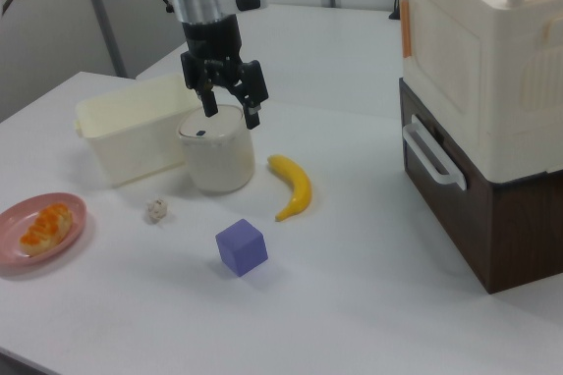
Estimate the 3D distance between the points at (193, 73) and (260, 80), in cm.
13.1
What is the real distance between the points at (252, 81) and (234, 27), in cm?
7.8
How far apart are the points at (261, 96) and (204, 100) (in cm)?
11.8
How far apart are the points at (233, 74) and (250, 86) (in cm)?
3.4
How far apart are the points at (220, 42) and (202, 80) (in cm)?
8.9
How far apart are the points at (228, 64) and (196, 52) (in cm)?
4.7
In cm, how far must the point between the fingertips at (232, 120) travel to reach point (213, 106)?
4.5
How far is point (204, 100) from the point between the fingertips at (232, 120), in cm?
5.3
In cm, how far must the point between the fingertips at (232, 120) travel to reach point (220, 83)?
6.8
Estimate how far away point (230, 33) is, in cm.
81.3
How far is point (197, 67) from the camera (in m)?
0.904
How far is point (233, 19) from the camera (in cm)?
81.7
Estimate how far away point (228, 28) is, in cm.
80.9
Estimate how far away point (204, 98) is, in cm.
91.0
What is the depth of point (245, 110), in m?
0.854
